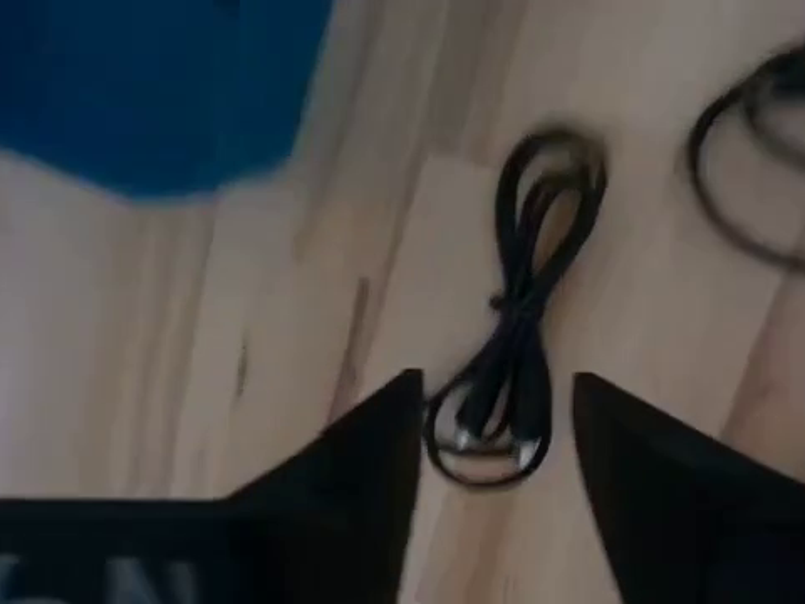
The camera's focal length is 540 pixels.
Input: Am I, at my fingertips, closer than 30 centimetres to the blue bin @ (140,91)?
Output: Yes.
